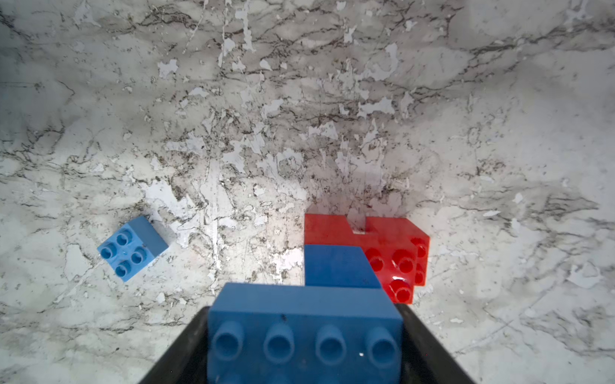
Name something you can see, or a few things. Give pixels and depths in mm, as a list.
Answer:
- blue square brick (337, 265): 113 mm
- blue oblong brick (304, 348): 71 mm

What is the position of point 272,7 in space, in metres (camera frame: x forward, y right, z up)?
(0.166, -0.025, 0.118)

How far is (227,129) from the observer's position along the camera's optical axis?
0.599 feet

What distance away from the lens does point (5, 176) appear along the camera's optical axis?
18.9cm

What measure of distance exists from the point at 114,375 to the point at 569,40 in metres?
0.43

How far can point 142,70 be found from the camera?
174 millimetres

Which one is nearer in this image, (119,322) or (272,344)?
(272,344)

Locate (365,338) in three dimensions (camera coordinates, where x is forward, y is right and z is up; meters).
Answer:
(0.068, 0.015, -0.035)

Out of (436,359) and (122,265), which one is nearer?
(436,359)

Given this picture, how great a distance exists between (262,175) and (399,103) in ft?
0.37

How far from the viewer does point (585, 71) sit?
0.18 m

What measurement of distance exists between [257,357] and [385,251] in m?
0.09

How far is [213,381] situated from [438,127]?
0.623ft

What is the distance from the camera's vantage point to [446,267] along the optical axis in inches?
8.04

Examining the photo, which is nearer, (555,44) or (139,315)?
(555,44)

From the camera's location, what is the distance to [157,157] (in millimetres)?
187

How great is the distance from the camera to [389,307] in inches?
3.03

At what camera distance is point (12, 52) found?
0.563 feet
